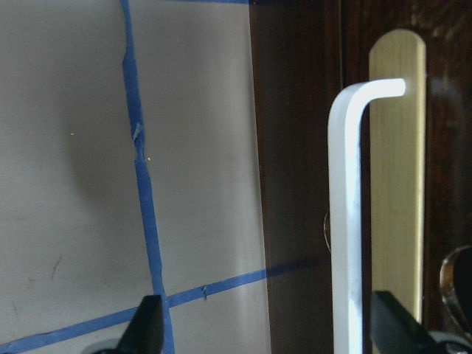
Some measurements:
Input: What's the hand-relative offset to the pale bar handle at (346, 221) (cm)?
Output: right: 3.5cm / up: 4.0cm / back: 0.7cm
